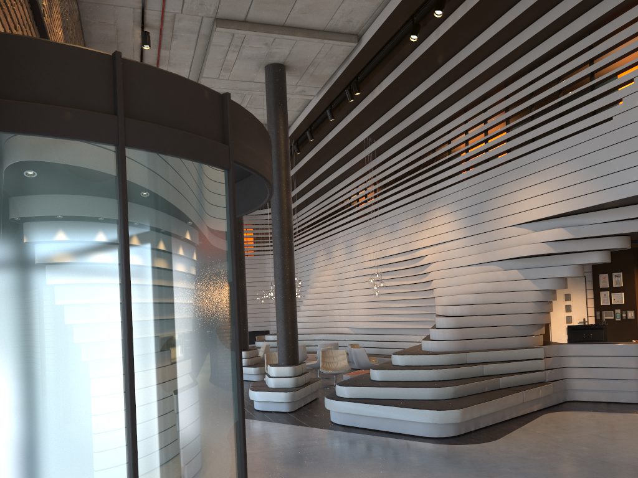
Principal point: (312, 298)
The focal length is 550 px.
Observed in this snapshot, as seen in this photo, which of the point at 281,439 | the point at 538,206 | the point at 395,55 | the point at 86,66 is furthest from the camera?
the point at 395,55

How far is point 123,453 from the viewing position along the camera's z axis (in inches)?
88.9

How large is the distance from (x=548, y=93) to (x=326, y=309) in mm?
9907

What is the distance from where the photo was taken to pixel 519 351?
27.6 ft

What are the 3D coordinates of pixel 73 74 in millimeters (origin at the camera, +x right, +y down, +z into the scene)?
(-963, -905, 2216)

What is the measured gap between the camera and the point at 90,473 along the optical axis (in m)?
2.18

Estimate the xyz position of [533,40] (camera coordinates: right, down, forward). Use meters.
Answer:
(3.20, -3.74, 7.94)

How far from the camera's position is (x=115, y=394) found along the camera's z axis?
7.39 ft

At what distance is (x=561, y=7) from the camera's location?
23.9ft

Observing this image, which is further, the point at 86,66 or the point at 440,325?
the point at 440,325

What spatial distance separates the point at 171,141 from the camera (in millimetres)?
2462

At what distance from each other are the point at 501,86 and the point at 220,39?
4.67 m

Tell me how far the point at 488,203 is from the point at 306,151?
261 inches

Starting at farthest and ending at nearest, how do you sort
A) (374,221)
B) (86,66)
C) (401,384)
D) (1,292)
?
(374,221) → (401,384) → (86,66) → (1,292)

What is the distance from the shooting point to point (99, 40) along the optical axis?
8.81 meters

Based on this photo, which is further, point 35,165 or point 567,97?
point 567,97

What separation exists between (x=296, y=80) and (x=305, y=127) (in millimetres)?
2513

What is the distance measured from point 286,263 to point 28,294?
7512 mm

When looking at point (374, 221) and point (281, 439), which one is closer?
point (281, 439)

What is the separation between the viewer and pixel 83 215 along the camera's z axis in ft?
7.23

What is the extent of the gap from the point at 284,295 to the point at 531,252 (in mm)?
4070

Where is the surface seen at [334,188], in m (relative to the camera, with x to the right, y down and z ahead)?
(0.67, -3.38, 16.93)

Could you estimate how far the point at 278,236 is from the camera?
31.4 feet
